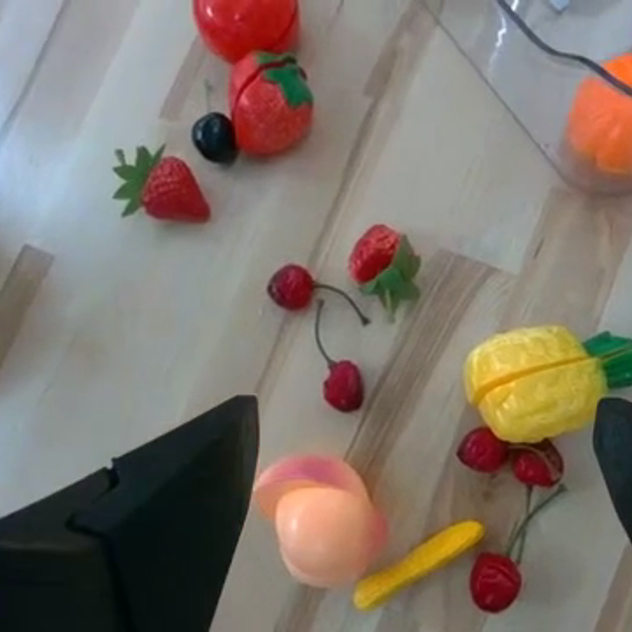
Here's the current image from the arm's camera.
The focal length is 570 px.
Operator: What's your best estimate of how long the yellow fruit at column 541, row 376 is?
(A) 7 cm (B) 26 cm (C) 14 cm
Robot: (A)
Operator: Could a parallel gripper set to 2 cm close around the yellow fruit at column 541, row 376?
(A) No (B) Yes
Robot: (A)
